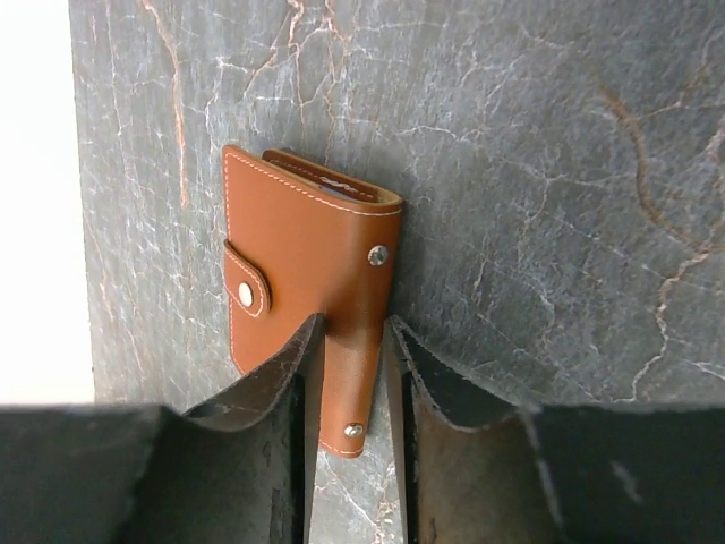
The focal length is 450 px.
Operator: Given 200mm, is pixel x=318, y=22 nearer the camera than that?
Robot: yes
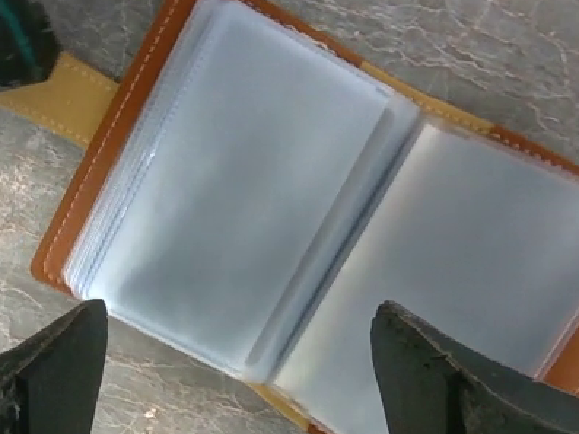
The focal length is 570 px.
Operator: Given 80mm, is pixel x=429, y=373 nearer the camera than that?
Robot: no
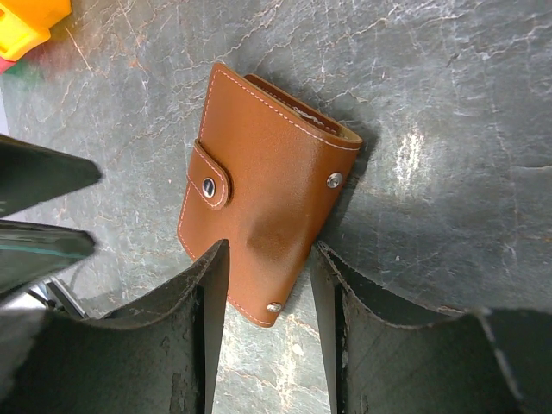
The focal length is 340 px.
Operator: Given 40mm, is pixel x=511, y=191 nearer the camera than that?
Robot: no
